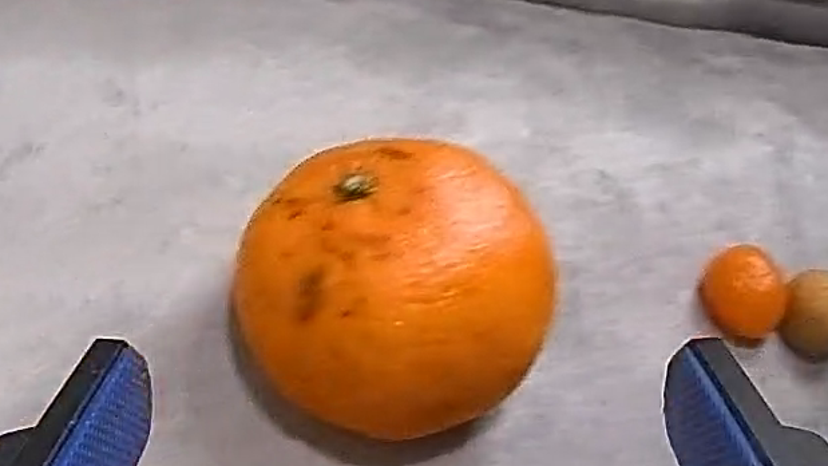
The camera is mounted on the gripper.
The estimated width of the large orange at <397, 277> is 0.07 metres.
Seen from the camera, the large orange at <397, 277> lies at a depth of 0.16 metres.
